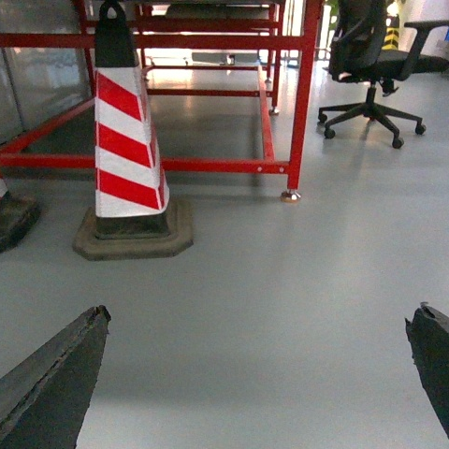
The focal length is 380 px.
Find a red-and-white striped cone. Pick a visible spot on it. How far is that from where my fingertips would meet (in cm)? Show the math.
Where the fingertips would meet: pixel (254, 318), depth ≈ 10.1 cm
Red-and-white striped cone: pixel (136, 222), depth ≈ 115.6 cm
Ahead = object depth − fingertip depth = 115.6 − 10.1 = 105.5 cm
Right of the fingertips ≈ -27.0 cm
Down from the fingertips ≈ -5.6 cm
Total distance = √(ahead² + right² + down²) = √(105.5² + (-27.0)² + (-5.6)²) = 109.0 cm
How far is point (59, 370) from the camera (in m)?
0.079
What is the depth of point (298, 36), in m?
1.153
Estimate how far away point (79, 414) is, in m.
0.089
